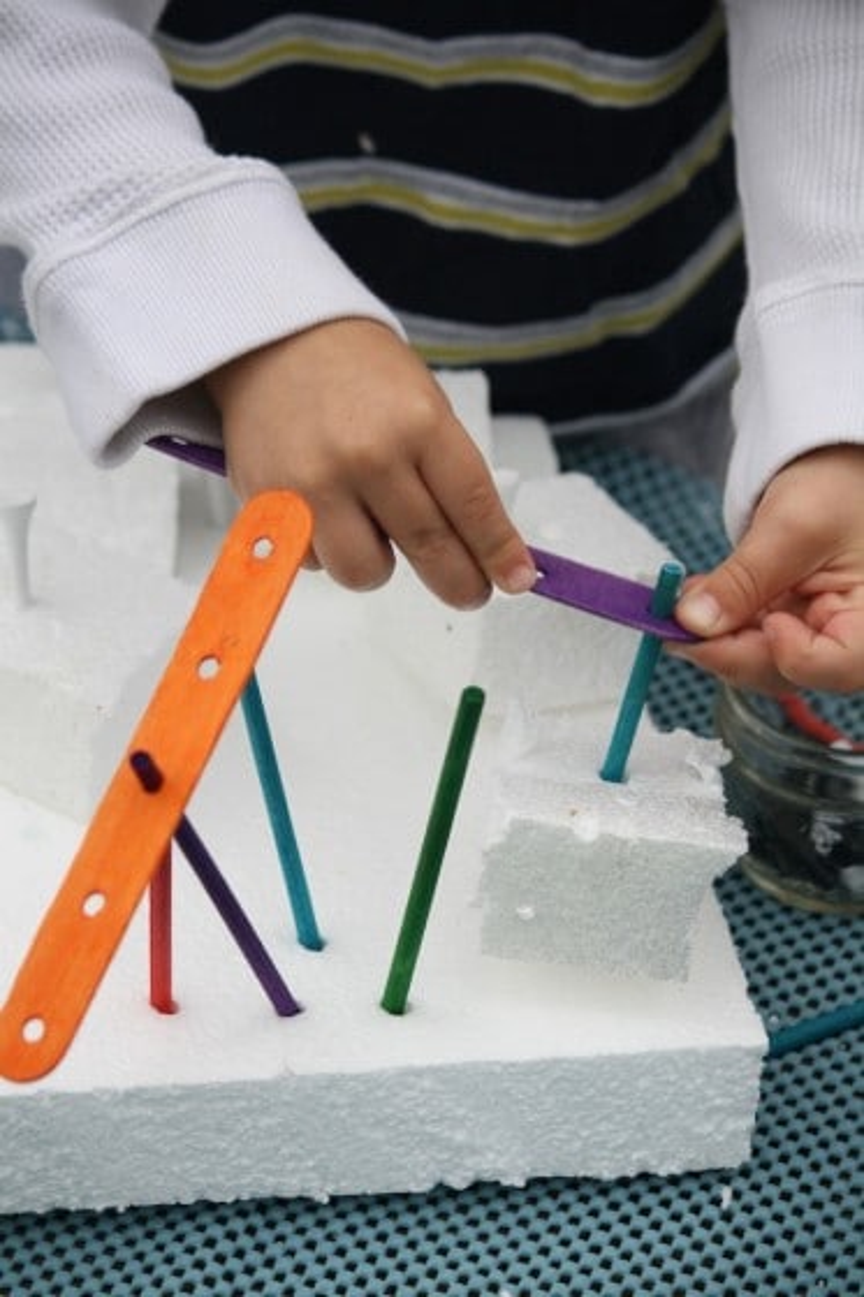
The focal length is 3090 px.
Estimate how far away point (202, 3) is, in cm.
96.3
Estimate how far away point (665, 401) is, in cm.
108.2
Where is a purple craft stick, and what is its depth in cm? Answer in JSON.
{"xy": [223, 897], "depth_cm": 74.6}
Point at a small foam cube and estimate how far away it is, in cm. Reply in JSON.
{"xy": [605, 848], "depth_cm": 76.5}
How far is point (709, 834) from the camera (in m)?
0.767
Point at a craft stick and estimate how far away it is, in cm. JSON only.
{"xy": [432, 851], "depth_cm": 75.7}
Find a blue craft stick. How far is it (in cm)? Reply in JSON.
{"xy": [281, 818], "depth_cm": 77.2}
